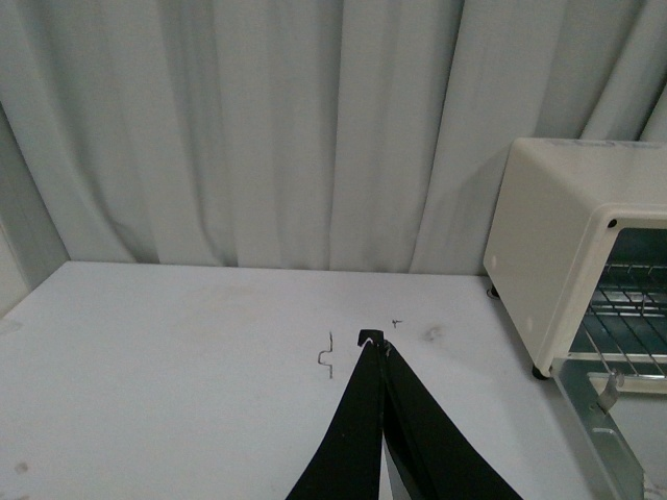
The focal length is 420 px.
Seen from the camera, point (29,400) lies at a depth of 39.0 centimeters.
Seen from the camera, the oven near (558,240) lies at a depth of 36.2 centimeters.
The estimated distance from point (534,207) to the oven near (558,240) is 5.9 centimeters.
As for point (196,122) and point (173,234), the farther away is point (173,234).
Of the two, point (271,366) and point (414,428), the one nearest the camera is point (414,428).
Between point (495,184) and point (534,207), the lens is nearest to point (534,207).
